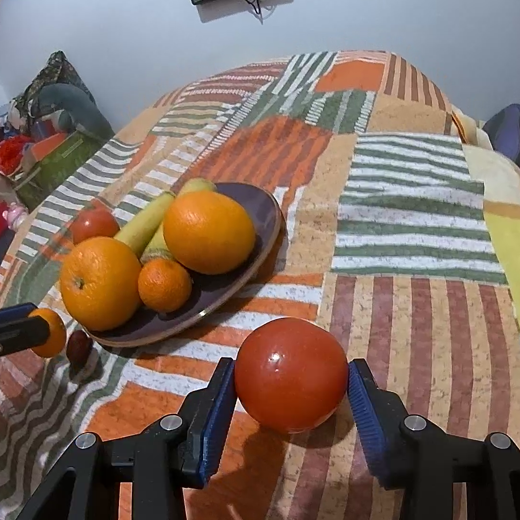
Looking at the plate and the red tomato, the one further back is the plate.
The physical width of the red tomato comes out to 4.4 cm.
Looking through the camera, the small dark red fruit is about 18.3 cm away.
